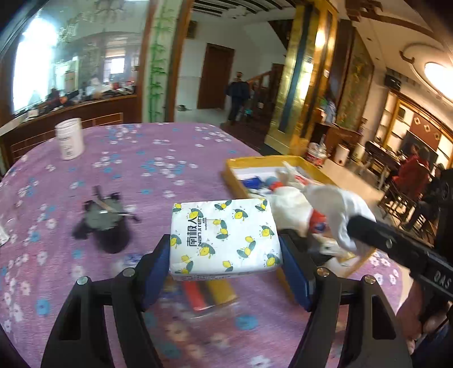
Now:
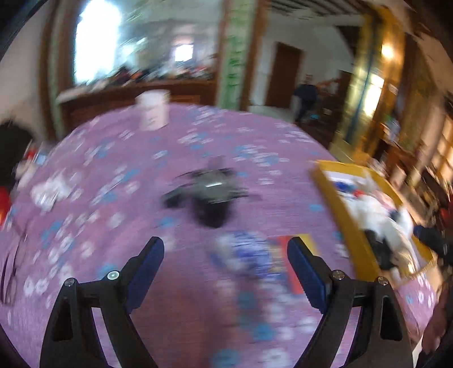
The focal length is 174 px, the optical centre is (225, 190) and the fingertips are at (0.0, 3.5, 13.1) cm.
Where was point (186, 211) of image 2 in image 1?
[92, 240]
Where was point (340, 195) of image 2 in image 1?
[251, 193]
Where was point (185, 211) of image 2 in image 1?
[91, 239]
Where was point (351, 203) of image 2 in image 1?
[264, 200]
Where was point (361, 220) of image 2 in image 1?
[276, 218]
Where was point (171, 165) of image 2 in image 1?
[85, 194]
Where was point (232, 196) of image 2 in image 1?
[117, 220]
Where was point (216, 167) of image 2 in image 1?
[122, 188]
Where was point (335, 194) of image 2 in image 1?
[245, 193]
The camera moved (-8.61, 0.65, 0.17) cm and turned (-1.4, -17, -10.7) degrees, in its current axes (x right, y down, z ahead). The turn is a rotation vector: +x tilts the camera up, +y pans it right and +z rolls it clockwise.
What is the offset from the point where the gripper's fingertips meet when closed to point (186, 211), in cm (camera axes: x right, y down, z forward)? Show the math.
Same point in image 1: (92, 240)
Lens distortion: too large to triangulate
Depth ≈ 24.9 cm
Right of the camera ≈ -5.7 cm
Down from the camera ≈ 3.1 cm
Offset = (right, down, depth) - fingertips = (-5.7, 3.1, 24.9) - (0.0, 3.5, 13.1) = (-5.7, -0.4, 11.8) cm
If I closed now, would that point be between the fingertips? no
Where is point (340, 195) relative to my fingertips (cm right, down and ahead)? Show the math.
Same point in image 1: (251, 193)
Lens distortion: too large to triangulate
Depth ≈ 26.3 cm
Right of the camera ≈ 20.5 cm
Down from the camera ≈ 0.9 cm
Offset = (right, down, depth) - fingertips = (20.5, 0.9, 26.3) - (0.0, 3.5, 13.1) = (20.5, -2.6, 13.2) cm
If I closed now, would that point be between the fingertips? no
